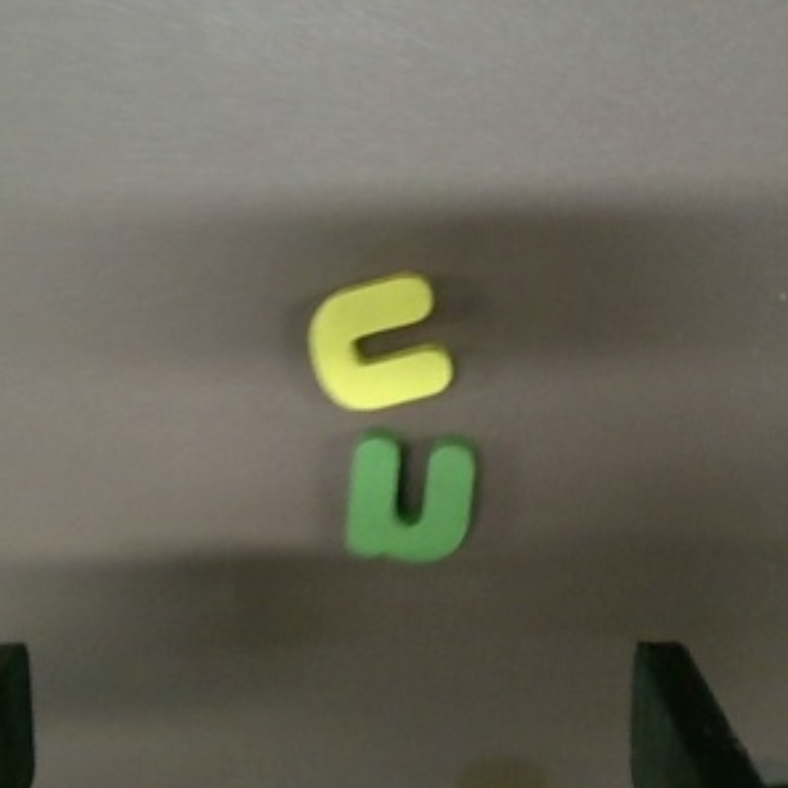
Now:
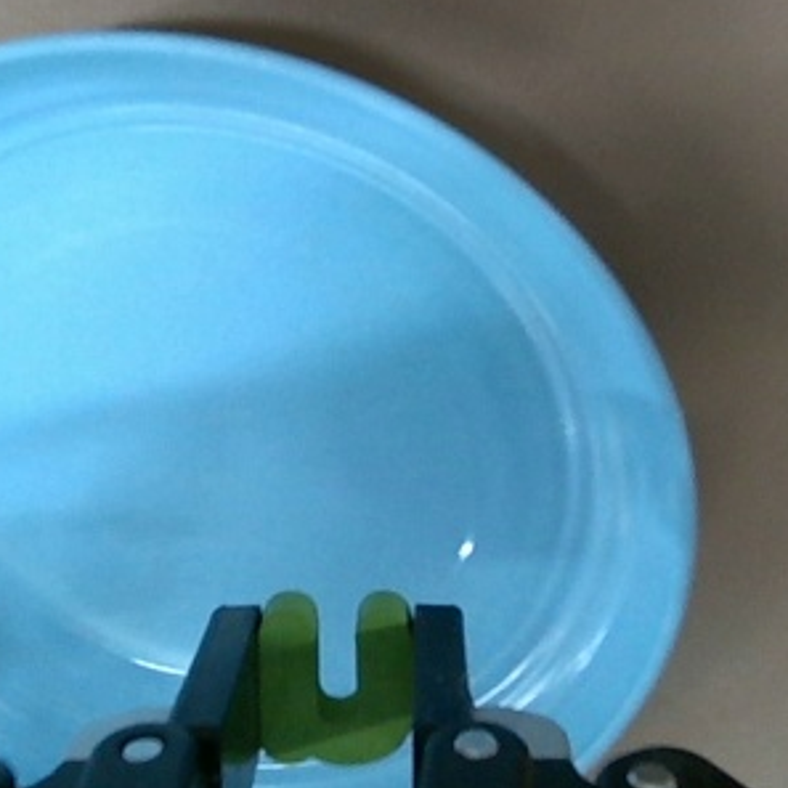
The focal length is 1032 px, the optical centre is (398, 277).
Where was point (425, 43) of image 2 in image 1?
out of view
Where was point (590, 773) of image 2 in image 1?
on the gripper
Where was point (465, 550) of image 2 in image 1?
out of view
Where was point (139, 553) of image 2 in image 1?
out of view
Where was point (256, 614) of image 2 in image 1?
on the gripper
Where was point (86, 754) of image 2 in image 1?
on the gripper
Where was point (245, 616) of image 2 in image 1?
on the gripper
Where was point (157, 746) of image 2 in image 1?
on the gripper
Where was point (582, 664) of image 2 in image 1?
out of view
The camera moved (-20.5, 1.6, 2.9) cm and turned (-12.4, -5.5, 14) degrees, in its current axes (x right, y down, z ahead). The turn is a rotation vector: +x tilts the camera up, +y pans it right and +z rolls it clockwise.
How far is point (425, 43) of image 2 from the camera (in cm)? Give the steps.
Match in image 1: out of view, so can't triangulate
Depth: about 18.3 cm
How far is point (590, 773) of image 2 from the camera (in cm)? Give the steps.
Match in image 1: it moves with the camera, so can't triangulate
Depth: about 23.0 cm
